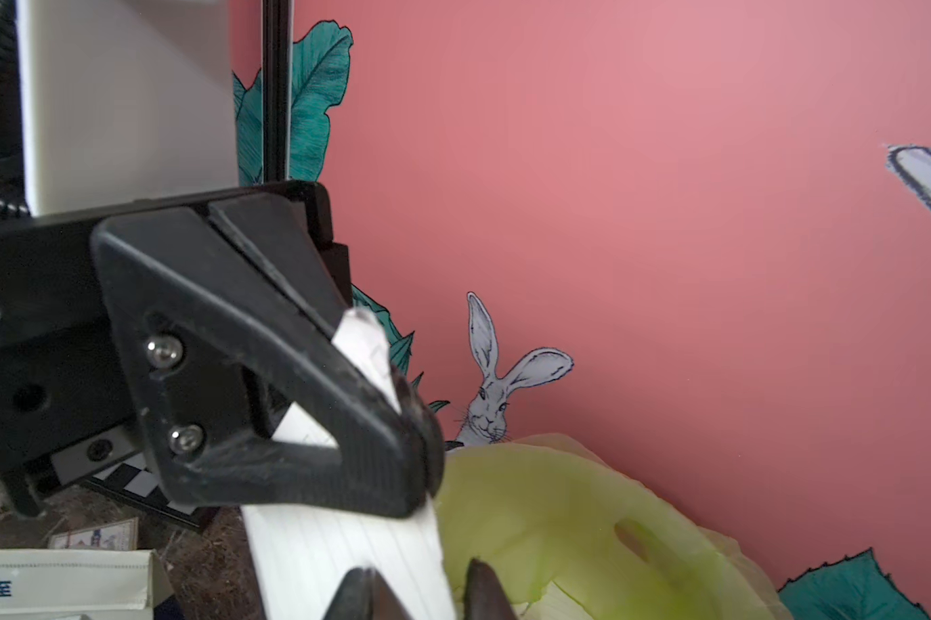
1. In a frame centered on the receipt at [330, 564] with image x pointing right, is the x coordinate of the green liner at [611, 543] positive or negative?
positive
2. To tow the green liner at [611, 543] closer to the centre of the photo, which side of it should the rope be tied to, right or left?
left
